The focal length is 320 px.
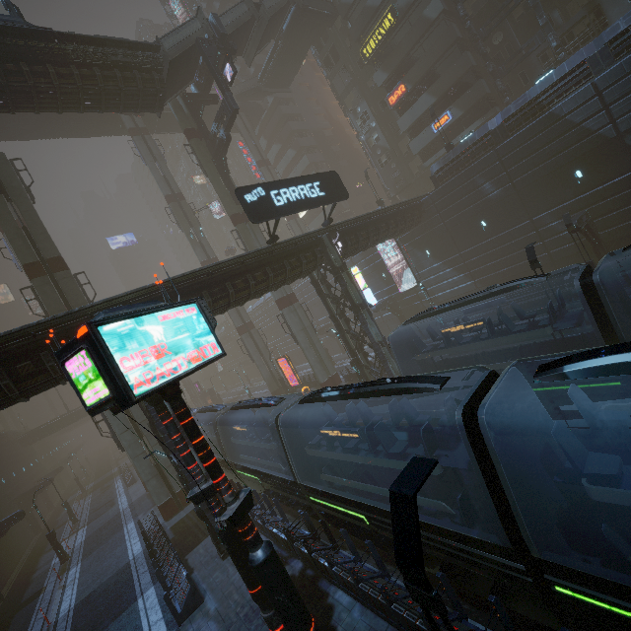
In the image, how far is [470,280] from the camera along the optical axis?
95.2 feet

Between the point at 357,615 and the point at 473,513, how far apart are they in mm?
4357

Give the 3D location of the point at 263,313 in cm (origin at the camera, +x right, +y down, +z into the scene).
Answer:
(-958, -46, 5841)

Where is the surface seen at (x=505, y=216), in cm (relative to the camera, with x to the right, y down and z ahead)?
(1517, -792, 2522)

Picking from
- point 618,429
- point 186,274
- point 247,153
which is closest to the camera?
point 618,429

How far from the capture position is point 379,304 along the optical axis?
1345 inches

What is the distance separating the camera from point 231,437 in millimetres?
19141

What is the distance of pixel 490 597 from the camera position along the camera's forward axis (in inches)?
239

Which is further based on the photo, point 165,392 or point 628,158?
point 628,158

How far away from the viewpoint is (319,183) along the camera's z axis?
62.8ft

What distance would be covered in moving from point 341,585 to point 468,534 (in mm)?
4997

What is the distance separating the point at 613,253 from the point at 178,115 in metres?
36.9

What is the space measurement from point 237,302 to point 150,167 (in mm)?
30685

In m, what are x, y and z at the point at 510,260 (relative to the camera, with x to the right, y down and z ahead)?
(16.07, -4.51, 26.03)

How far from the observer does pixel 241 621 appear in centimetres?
1023

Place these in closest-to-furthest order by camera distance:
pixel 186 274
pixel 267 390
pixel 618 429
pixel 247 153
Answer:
pixel 618 429
pixel 186 274
pixel 267 390
pixel 247 153

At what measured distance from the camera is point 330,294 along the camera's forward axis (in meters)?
24.3

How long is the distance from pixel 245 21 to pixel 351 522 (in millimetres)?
40700

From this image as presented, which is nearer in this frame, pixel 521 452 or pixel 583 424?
pixel 521 452

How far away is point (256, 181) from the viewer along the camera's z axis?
79750mm

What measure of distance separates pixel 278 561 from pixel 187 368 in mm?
4445

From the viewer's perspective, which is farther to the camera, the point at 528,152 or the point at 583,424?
the point at 528,152

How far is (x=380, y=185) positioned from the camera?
202 feet
